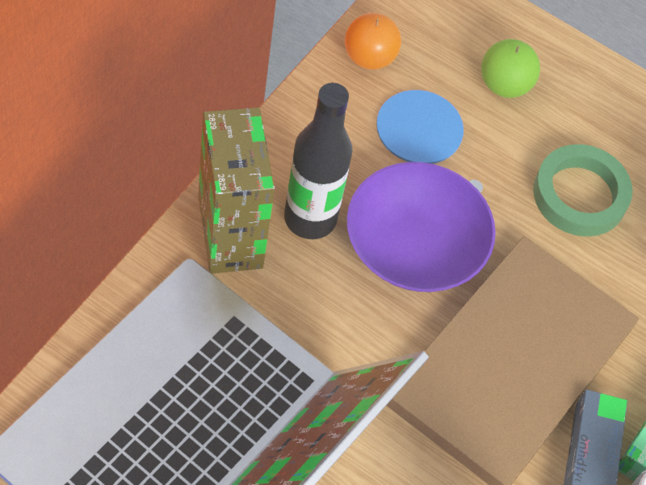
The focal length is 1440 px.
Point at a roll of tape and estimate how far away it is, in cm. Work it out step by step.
Location: (595, 165)
Edge pixels: (539, 169), (625, 211)
Span in pixels = √((625 - 539)² + (211 - 169)²) = 96 px
Actual span ≈ 10.7 cm
Distance = focal length · actual span / span in pixels = 1440 · 10.7 / 96 = 160.5 cm
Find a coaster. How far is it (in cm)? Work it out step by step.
Location: (420, 127)
Edge pixels: (376, 122), (462, 130)
Span in pixels = √((462 - 376)² + (130 - 122)²) = 86 px
Actual span ≈ 10.1 cm
Distance = focal length · actual span / span in pixels = 1440 · 10.1 / 86 = 169.1 cm
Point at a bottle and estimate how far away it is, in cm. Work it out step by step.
Location: (320, 167)
Edge pixels: (293, 155), (349, 166)
Span in pixels = √((349 - 293)² + (166 - 155)²) = 57 px
Actual span ≈ 5.8 cm
Distance = focal length · actual span / span in pixels = 1440 · 5.8 / 57 = 146.5 cm
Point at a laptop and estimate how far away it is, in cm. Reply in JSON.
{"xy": [197, 399], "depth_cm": 146.8}
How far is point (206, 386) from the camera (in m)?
1.475
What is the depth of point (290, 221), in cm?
157.9
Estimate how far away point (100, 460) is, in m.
1.424
